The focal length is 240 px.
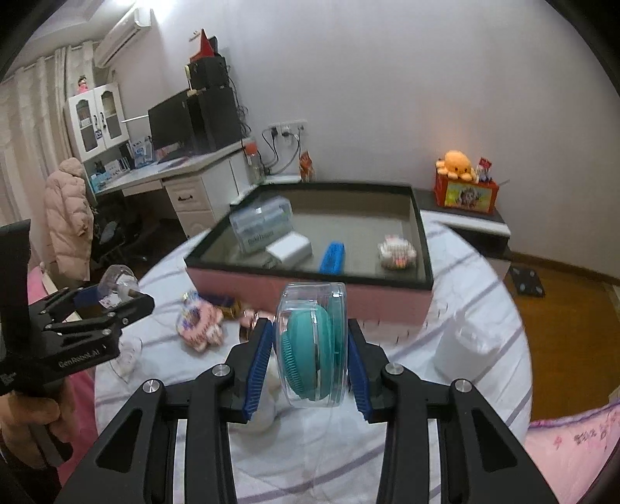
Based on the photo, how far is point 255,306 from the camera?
0.275 metres

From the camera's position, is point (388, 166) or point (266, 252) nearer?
point (266, 252)

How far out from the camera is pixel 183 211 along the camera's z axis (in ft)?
3.920

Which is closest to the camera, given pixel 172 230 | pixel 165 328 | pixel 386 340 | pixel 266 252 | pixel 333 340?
pixel 333 340

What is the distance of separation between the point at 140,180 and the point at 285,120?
959 millimetres

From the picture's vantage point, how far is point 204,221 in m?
1.206

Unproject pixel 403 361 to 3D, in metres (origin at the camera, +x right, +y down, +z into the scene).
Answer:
(0.090, 0.087, 0.194)

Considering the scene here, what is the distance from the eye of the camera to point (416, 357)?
0.637ft

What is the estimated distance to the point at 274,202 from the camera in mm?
340

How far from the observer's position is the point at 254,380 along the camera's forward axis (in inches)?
3.03

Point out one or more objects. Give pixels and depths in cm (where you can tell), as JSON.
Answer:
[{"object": "tray", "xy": [258, 284], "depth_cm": 25.0}, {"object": "clear box", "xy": [260, 223]}]

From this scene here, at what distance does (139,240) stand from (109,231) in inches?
25.05

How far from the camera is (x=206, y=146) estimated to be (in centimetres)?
112.3

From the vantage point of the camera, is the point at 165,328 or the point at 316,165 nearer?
the point at 165,328

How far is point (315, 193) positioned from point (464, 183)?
3.035ft

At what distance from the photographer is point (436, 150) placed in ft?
3.426

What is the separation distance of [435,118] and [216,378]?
4.519 ft

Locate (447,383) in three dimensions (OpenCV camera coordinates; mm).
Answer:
(126, 104, 166)
